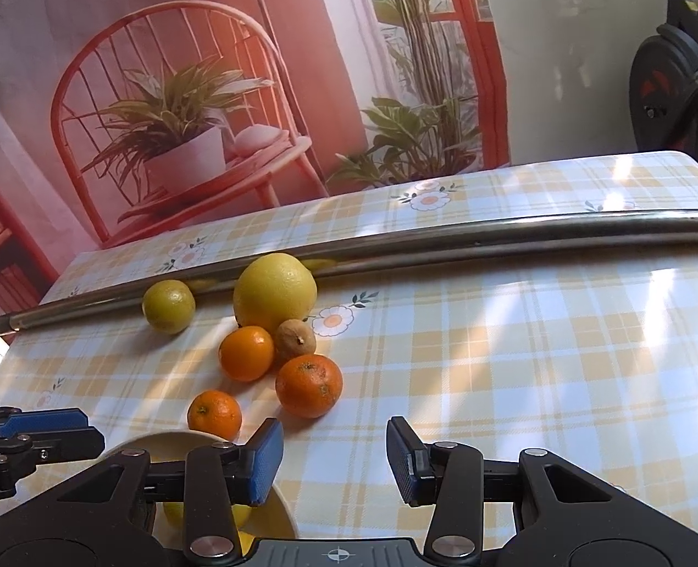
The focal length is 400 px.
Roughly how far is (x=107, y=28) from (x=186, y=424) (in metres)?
0.599

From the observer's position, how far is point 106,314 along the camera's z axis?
40.3 cm

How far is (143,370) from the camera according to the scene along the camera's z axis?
12.33 inches

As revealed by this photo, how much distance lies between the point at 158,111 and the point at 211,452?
645 mm

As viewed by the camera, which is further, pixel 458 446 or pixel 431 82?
pixel 431 82

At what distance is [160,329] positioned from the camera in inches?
12.48

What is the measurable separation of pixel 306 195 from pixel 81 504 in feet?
2.475

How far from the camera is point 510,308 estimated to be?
0.255 metres

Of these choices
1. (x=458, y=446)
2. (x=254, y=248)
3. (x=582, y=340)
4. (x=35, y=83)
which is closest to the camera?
(x=458, y=446)

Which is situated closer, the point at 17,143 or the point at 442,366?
the point at 442,366

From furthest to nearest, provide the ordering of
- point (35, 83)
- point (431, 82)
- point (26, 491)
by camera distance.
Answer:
point (431, 82) > point (35, 83) > point (26, 491)

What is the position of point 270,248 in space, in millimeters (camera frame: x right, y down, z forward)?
(-77, -35, 396)

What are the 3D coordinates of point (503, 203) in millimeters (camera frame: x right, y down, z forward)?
(138, -74, 347)

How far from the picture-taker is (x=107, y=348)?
1.161 ft

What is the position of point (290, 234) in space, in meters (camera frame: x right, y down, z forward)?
(-0.058, -0.050, 0.408)

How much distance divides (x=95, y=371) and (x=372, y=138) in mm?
653

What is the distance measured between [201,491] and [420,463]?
0.179 ft

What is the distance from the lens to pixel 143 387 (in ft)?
0.975

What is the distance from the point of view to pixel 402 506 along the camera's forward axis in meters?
0.179

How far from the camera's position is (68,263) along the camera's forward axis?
614 mm

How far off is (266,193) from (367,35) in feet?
1.171

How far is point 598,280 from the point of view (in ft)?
0.814

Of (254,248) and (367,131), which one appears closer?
(254,248)
